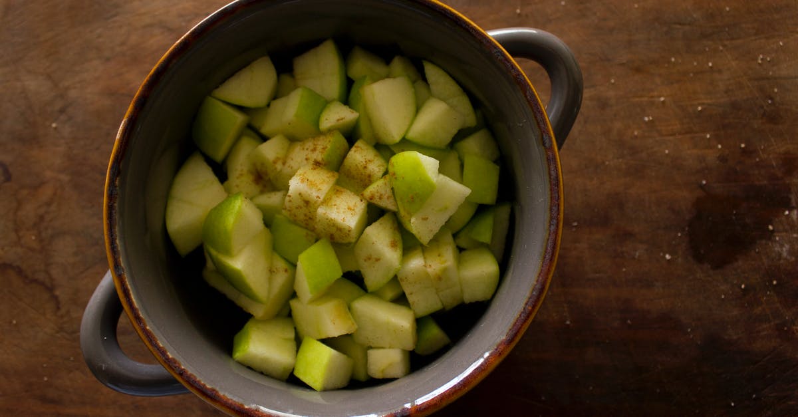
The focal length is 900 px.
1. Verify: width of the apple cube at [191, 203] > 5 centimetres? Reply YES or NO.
NO.
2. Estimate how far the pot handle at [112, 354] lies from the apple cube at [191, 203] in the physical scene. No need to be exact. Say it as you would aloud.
Eight centimetres.
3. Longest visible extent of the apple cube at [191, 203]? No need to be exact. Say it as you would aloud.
Five centimetres.
